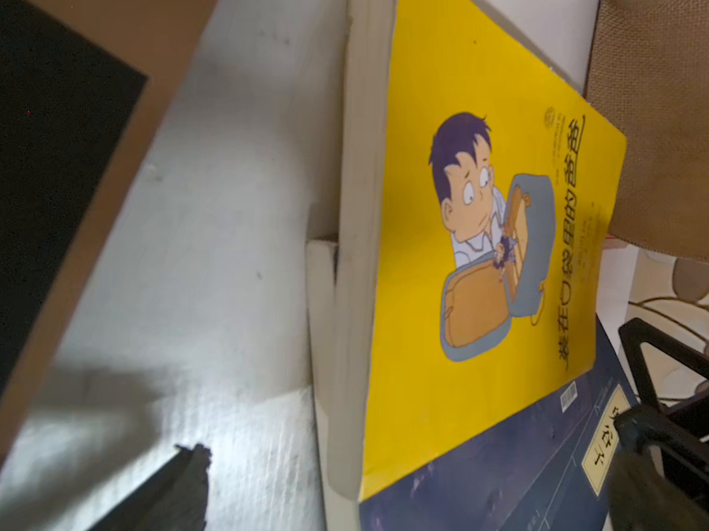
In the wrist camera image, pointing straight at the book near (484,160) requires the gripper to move up.
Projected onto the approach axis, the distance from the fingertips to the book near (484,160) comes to 8.5 centimetres.
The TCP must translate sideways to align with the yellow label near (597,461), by 15.3 centimetres to the right.
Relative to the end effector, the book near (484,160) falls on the right.
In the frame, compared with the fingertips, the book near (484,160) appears higher.
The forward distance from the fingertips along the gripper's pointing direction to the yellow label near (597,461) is 15.4 centimetres.
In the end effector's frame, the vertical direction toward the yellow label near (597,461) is down.
